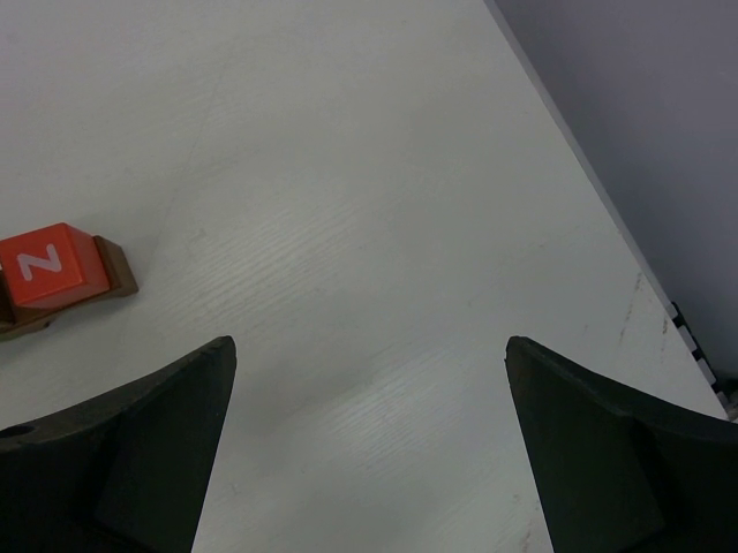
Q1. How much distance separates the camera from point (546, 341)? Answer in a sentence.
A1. It's roughly 29.5 cm from the lens.

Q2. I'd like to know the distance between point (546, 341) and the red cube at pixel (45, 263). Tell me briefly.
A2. Best guess: 27.6 cm.

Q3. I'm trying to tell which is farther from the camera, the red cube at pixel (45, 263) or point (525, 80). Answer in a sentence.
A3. Point (525, 80) lies farther out.

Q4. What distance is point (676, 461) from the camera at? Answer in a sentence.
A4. It's about 6.6 cm away.

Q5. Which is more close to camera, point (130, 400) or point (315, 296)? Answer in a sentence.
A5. Point (130, 400) is closer.

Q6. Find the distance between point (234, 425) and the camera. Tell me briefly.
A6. Roughly 25.4 cm from the viewpoint.

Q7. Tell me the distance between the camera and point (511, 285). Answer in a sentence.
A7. It's about 29.4 cm away.

